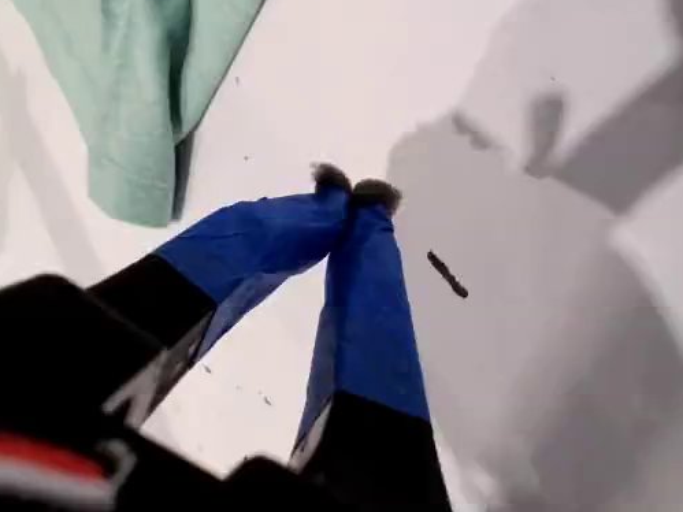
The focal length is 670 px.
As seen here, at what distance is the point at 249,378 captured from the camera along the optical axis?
277 mm

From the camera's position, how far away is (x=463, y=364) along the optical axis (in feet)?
0.643

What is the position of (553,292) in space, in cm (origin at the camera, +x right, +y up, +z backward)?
(5.5, -0.9, -17.3)

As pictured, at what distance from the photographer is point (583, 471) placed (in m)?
0.173

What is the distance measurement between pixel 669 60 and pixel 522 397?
3.59 inches

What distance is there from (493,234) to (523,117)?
0.105ft

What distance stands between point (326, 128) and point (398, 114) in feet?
0.099

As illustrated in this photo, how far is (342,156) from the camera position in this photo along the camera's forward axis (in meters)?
0.217

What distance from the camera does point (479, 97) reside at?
181 millimetres

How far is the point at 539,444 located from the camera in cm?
18.1

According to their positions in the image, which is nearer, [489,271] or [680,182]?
[680,182]

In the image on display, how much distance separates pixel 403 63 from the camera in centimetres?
19.7

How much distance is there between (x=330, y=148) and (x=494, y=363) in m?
0.087

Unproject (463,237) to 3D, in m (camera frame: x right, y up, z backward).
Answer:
(0.034, 0.005, -0.190)

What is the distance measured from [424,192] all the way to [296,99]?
6.2 centimetres

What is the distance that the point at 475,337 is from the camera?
0.629ft

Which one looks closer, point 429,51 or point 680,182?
point 680,182

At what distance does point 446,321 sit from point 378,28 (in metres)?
0.090

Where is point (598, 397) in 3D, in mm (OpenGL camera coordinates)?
(64, -35, -168)

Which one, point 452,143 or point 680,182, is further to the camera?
point 452,143

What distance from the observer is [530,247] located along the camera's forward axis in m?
0.176
